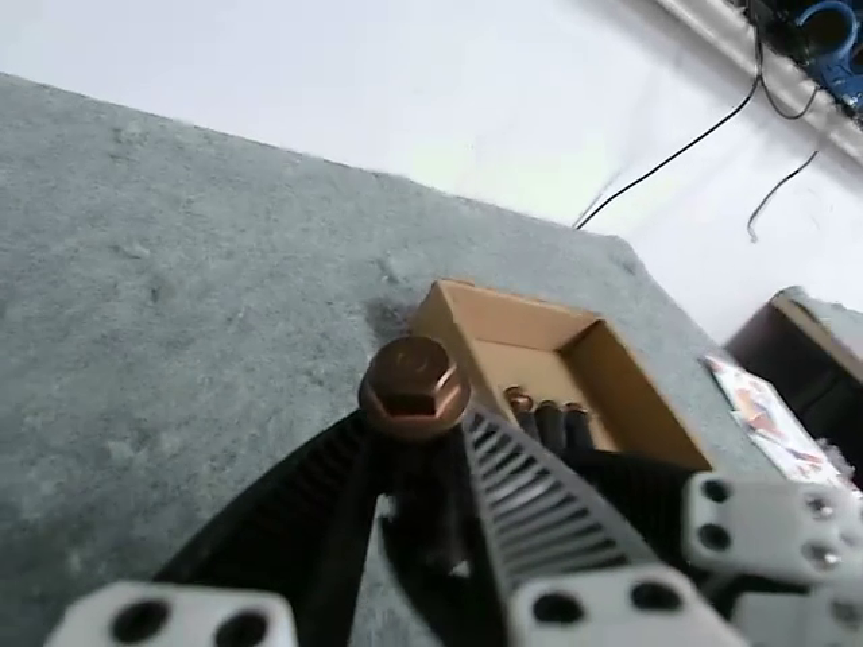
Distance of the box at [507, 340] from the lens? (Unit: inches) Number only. 19
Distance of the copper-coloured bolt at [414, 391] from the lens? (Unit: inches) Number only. 4
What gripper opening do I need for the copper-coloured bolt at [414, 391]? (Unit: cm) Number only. 2
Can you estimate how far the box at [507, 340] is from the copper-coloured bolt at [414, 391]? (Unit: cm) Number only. 37
